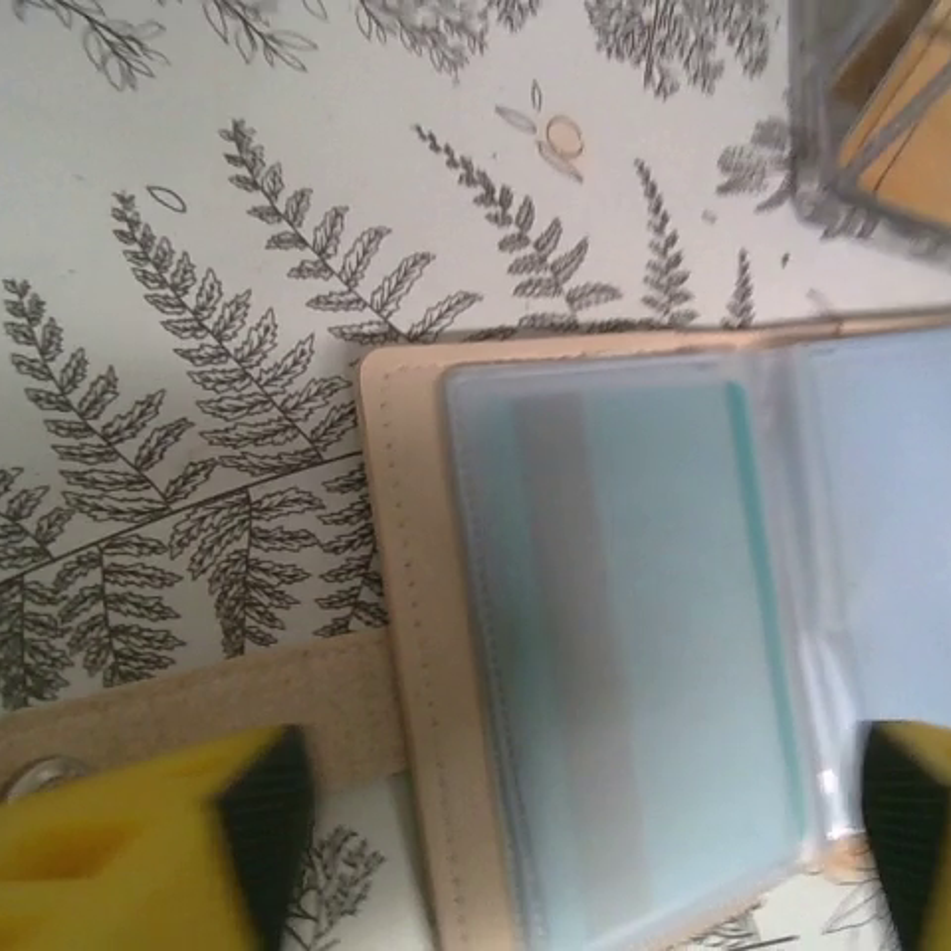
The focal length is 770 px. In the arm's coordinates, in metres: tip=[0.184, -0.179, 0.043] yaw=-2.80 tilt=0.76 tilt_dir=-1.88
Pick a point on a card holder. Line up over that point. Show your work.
Card holder: pixel (736, 555)
Spot straight below the gripper: (494, 723)
Offset right in the picture ≈ 0.045 m
Offset up in the picture ≈ 0.025 m
Picture right, in the arm's axes = (cos(yaw), sin(yaw)) = (cos(-2.80), sin(-2.80)) = (-0.942, -0.335)
Picture up, in the arm's axes = (-sin(yaw), cos(yaw)) = (0.335, -0.942)
Move = offset right × picture right + offset up × picture up = 0.045 × (-0.942, -0.335) + 0.025 × (0.335, -0.942) = (-0.034, -0.039) m
Goal = tip + move = (0.184, -0.179) + (-0.034, -0.039) = (0.150, -0.218) m
Length of the move = √((-0.034)² + (-0.039)²) = 0.052 m
Lined up already (within 0.02 m)? 0.052 ≥ 0.02, so no
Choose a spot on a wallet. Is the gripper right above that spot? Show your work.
Wallet: pixel (684, 553)
Spot straight below the gripper: (494, 723)
Offset right in the picture ≈ 0.033 m
Offset up in the picture ≈ 0.025 m
Picture right, in the arm's axes = (cos(yaw), sin(yaw)) = (cos(-2.80), sin(-2.80)) = (-0.942, -0.335)
Picture up, in the arm's axes = (-sin(yaw), cos(yaw)) = (0.335, -0.942)
Move = offset right × picture right + offset up × picture up = 0.033 × (-0.942, -0.335) + 0.025 × (0.335, -0.942) = (-0.023, -0.035) m
Goal = tip + move = (0.184, -0.179) + (-0.023, -0.035) = (0.161, -0.214) m
Length of the move = √((-0.023)² + (-0.035)²) = 0.042 m
Lined up (within 0.02 m)? 0.042 ≥ 0.02, so no
